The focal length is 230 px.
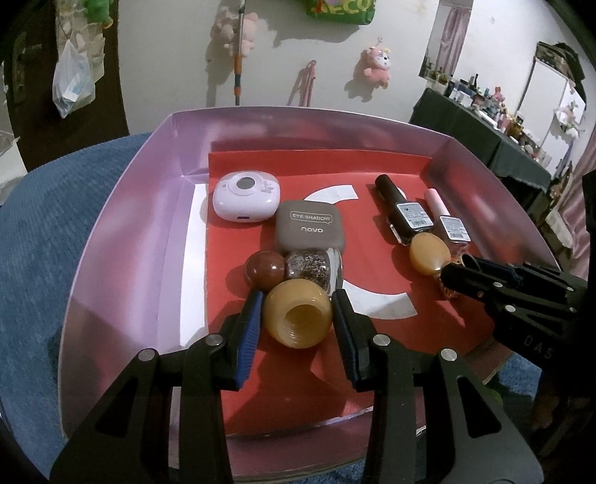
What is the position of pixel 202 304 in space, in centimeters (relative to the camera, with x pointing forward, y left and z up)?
(12.8, 5.7, -4.0)

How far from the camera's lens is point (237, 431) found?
0.270 ft

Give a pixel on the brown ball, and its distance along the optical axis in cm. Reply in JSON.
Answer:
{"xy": [265, 270], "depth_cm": 12.4}

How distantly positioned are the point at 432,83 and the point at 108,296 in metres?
1.730

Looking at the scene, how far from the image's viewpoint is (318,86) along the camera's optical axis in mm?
1076

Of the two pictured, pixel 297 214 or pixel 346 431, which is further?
pixel 297 214

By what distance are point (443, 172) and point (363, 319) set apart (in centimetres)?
25.0

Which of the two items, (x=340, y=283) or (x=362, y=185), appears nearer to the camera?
(x=340, y=283)

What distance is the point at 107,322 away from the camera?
6.9 cm

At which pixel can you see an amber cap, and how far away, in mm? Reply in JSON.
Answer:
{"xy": [298, 318], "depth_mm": 107}

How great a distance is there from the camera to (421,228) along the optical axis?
6.71 inches

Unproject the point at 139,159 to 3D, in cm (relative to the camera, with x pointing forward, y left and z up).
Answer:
(11.1, 9.6, 4.8)

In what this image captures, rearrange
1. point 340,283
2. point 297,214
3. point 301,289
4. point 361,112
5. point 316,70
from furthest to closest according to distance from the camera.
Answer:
point 361,112
point 316,70
point 297,214
point 340,283
point 301,289

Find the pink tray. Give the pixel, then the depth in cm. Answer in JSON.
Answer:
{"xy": [112, 223], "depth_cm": 8.5}

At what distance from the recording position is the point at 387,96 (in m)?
1.154

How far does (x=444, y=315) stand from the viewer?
0.140 m

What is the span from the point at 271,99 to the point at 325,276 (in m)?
1.259

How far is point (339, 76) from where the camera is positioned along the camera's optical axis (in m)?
1.038

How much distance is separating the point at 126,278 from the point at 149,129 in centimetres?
141.8

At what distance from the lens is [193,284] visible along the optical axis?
13.5 cm
